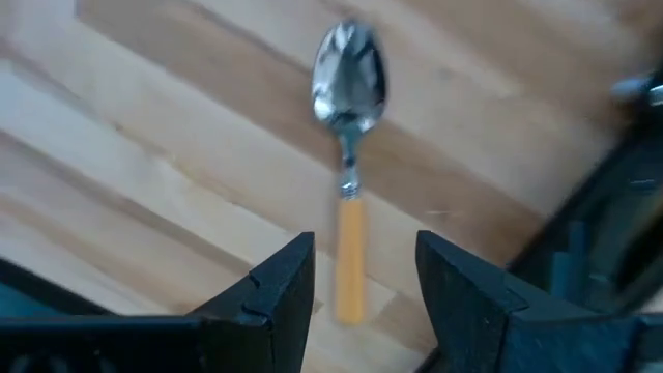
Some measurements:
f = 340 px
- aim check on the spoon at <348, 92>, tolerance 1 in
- no
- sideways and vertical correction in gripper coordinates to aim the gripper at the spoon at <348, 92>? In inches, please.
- The sideways and vertical offset from the gripper's axis to the spoon at <348, 92> is 0.2 in to the left and 1.5 in up.
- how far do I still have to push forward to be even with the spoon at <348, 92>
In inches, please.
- Along the tool axis, the spoon at <348, 92> sits beyond the tool tip by 3.8 in.
